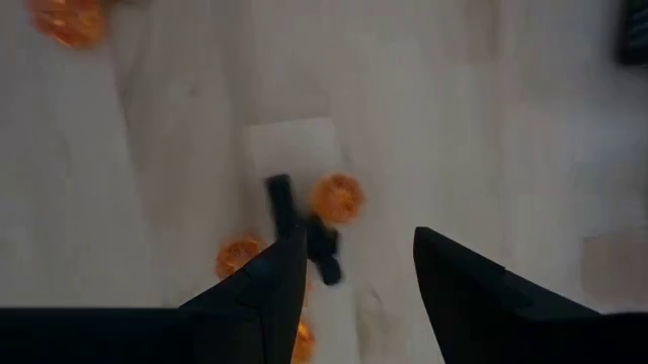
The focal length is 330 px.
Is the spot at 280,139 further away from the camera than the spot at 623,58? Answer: No.
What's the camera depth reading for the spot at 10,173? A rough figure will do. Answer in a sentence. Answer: Along the camera's viewing axis, the spot at 10,173 is 14 centimeters out.
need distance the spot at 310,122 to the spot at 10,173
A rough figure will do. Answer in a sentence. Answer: The spot at 310,122 and the spot at 10,173 are 13 centimeters apart.
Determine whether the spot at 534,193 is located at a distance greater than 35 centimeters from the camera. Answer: No.
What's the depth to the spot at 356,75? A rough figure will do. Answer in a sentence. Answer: From the lens, the spot at 356,75 is about 16 centimeters away.
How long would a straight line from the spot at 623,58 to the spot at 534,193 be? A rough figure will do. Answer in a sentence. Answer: Between the spot at 623,58 and the spot at 534,193, the distance is 9 centimeters.
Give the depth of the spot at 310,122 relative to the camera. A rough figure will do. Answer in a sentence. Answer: The spot at 310,122 has a depth from the camera of 16 centimeters.
